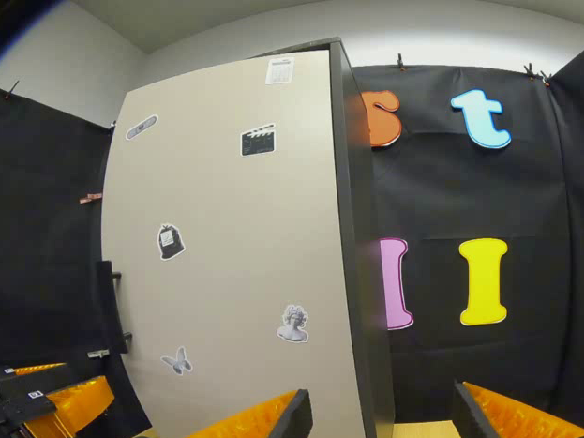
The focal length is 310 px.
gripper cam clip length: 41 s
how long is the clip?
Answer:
41 s
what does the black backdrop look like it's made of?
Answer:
fabric or similar sheet material
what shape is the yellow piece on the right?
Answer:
a capital letter I
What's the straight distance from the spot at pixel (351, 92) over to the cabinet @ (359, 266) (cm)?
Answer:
around 32.0 cm
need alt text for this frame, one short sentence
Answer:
A beige panel with grey stickers stands in front of a black backdrop with colourful letters on it.
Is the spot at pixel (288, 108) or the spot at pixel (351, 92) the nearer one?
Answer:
the spot at pixel (288, 108)
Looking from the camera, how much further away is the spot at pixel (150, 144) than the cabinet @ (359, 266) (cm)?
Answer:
around 11.0 cm
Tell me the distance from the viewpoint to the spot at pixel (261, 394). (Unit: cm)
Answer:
around 37.0 cm
